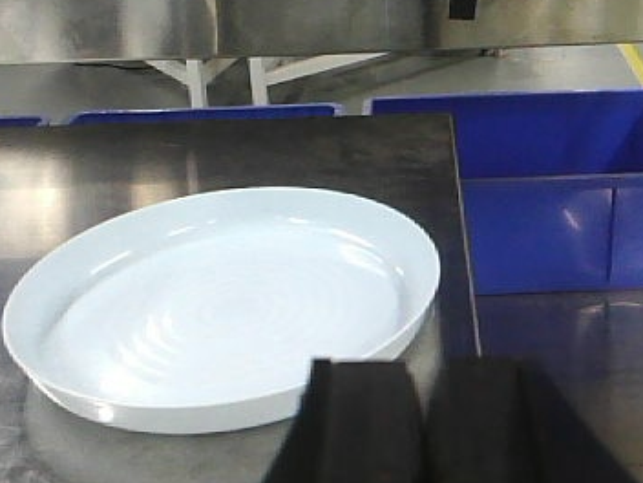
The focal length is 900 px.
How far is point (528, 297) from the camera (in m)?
1.148
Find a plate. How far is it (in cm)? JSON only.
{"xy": [183, 317], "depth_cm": 39.8}
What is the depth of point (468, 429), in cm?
10.0
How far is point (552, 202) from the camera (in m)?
1.096
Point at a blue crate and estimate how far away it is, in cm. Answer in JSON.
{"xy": [589, 187], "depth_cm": 108.9}
